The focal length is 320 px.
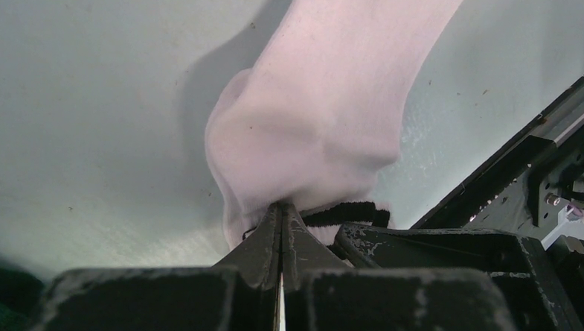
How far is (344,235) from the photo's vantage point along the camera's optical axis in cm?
15.8

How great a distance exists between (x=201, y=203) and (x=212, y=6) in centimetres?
7.7

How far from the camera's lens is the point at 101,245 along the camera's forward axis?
0.124 metres

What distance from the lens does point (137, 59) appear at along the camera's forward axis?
10.7 cm

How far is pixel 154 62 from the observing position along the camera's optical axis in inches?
4.32

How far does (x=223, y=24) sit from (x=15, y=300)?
12.0 centimetres

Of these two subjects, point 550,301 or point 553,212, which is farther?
point 553,212

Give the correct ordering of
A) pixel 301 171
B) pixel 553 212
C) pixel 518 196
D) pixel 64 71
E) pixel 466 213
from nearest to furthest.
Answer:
1. pixel 64 71
2. pixel 301 171
3. pixel 466 213
4. pixel 518 196
5. pixel 553 212

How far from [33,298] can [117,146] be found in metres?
0.062

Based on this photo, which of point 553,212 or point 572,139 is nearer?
point 572,139

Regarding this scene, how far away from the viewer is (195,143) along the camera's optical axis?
0.416ft

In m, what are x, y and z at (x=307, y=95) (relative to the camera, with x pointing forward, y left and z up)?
(0.137, -0.006, 0.030)

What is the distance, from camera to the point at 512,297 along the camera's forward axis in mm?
128

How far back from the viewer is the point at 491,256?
147 millimetres

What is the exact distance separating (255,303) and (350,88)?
0.122 meters

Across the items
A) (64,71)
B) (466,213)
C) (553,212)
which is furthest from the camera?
(553,212)

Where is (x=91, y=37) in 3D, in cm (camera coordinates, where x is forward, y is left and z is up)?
(9.9, 6.3, 4.0)

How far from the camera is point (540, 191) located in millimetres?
269

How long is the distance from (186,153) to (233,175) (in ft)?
0.070

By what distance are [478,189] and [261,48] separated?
21.5cm

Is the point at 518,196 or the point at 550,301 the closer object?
the point at 550,301

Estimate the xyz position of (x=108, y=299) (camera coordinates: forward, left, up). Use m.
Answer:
(0.031, 0.018, -0.013)

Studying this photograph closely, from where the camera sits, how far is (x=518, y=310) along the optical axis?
0.407ft
